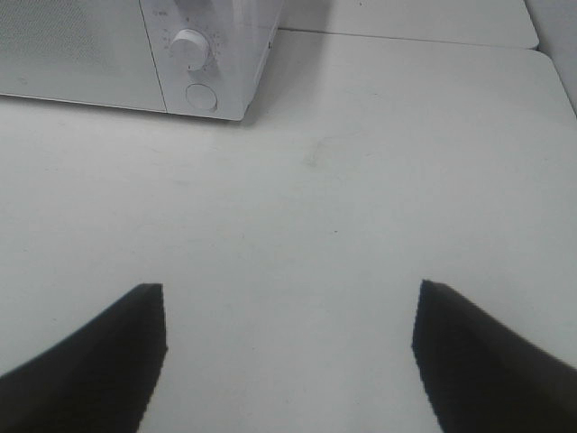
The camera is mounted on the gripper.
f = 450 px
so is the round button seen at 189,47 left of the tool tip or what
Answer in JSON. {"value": true}
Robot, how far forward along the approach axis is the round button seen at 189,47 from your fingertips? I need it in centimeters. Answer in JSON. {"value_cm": 36.9}
